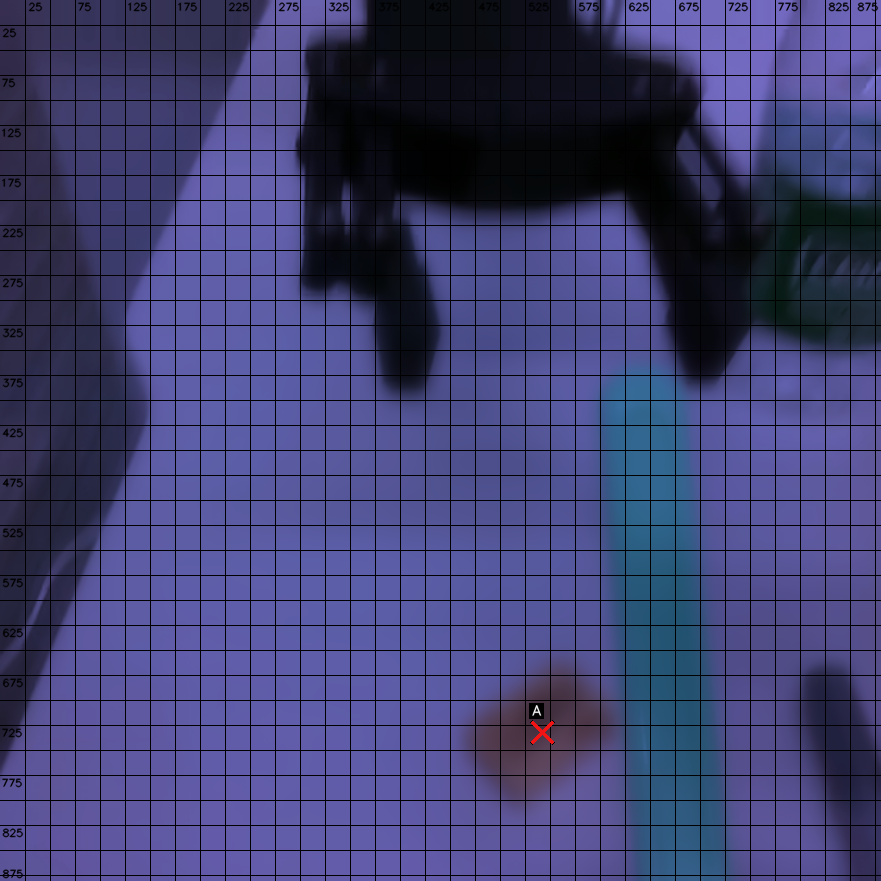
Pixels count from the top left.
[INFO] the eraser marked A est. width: 0.9in
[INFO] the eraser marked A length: 1.4in
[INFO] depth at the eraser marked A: 10.8in
